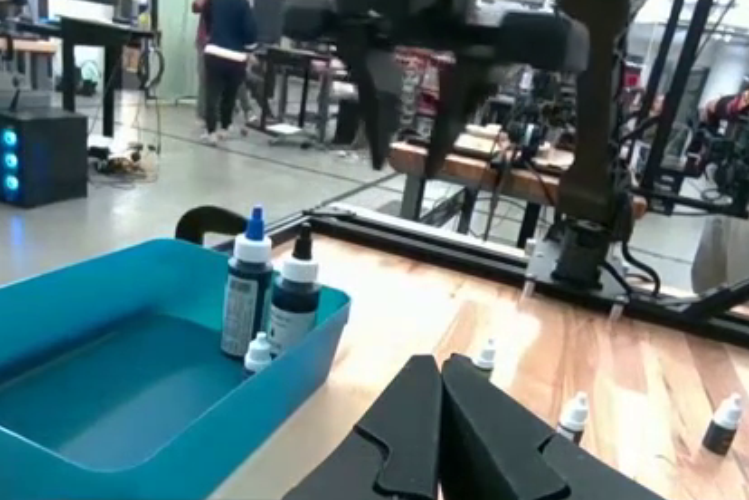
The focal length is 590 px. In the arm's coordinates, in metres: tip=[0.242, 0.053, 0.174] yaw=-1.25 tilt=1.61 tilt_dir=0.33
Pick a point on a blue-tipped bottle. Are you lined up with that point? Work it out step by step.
Blue-tipped bottle: at (248, 272)
Going straight down, the gripper lands: below the image
Error right in the image ≈ -0.105 m
Error up in the image ≈ 0.324 m
Image right, in the arm's axes = (cos(yaw), sin(yaw)) = (cos(-1.25), sin(-1.25)) = (0.315, -0.949)
Image up, in the arm's axes = (-sin(yaw), cos(yaw)) = (0.949, 0.315)
Move = error right × image right + error up × image up = -0.105 × (0.315, -0.949) + 0.324 × (0.949, 0.315) = (0.274, 0.202) m
New position = tip + move = (0.242, 0.053) + (0.274, 0.202) = (0.516, 0.255) m
Length of the move = √(0.274² + 0.202²) = 0.340 m
Lined up (within 0.02 m)? 0.340 ≥ 0.02, so no
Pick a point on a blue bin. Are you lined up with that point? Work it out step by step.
Blue bin: at (47, 392)
Going straight down, the gripper lands: below the image
Error right in the image ≈ -0.212 m
Error up in the image ≈ 0.244 m
Image right, in the arm's axes = (cos(yaw), sin(yaw)) = (cos(-1.25), sin(-1.25)) = (0.315, -0.949)
Image up, in the arm's axes = (-sin(yaw), cos(yaw)) = (0.949, 0.315)
Move = error right × image right + error up × image up = -0.212 × (0.315, -0.949) + 0.244 × (0.949, 0.315) = (0.165, 0.278) m
New position = tip + move = (0.242, 0.053) + (0.165, 0.278) = (0.407, 0.331) m
Length of the move = √(0.165² + 0.278²) = 0.323 m
Lined up (within 0.02 m)? 0.323 ≥ 0.02, so no
